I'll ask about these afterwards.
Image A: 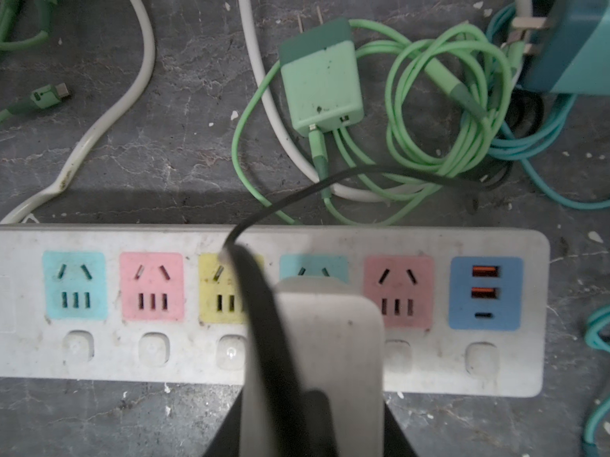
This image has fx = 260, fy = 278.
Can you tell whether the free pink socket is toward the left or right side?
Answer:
right
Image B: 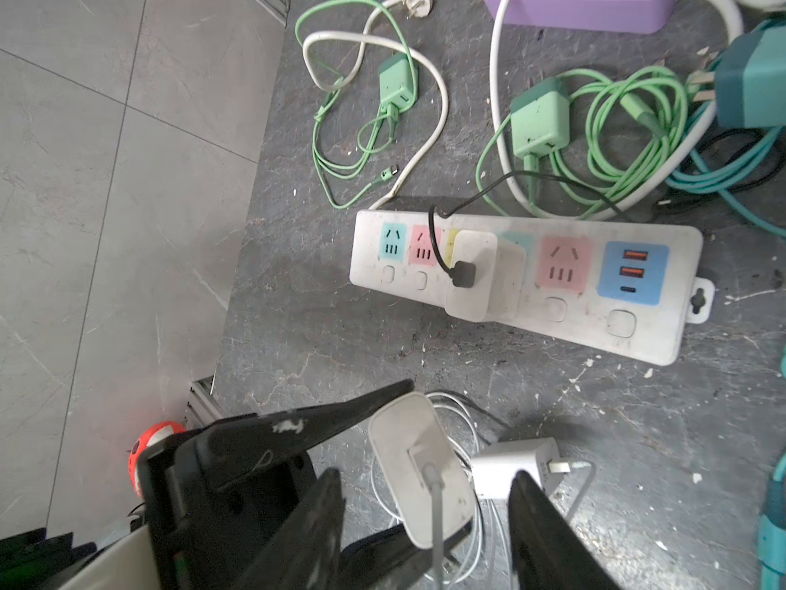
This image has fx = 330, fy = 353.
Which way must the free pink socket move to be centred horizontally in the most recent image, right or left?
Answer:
left
